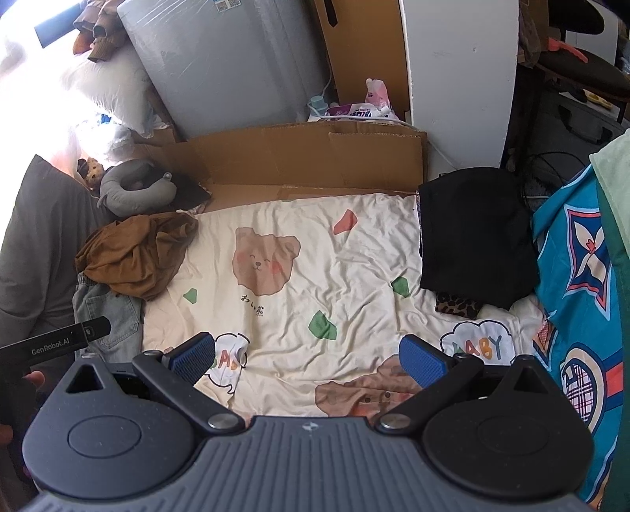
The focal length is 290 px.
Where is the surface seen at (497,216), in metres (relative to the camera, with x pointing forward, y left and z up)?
(0.554, -0.403, 0.110)

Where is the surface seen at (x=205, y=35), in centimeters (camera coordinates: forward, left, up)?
(55.5, 28.6, 60.5)

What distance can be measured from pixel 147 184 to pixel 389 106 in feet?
2.851

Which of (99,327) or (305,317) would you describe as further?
(305,317)

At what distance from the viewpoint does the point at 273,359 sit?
1.995 ft

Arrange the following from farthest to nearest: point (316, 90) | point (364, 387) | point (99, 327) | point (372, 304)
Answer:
point (316, 90), point (372, 304), point (364, 387), point (99, 327)

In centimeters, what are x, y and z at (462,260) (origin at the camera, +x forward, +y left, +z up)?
(54.9, -30.2, 1.2)

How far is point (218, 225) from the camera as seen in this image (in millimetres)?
863

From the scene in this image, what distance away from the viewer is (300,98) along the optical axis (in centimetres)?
75.3

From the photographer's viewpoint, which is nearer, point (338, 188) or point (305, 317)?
point (305, 317)

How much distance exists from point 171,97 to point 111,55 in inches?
11.46

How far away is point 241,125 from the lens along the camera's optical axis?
80.9 centimetres

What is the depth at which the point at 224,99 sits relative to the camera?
28.88 inches

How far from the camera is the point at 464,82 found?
474mm

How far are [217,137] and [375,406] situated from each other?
855 mm

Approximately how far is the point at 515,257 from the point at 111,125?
50.79 inches

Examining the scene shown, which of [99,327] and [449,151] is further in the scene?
[449,151]

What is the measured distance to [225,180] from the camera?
100.7 centimetres

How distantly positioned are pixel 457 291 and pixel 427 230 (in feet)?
0.466

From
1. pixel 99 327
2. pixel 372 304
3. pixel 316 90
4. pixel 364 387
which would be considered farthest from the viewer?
pixel 316 90

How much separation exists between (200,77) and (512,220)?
0.900 m

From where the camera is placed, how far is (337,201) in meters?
0.804

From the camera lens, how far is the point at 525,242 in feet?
1.744
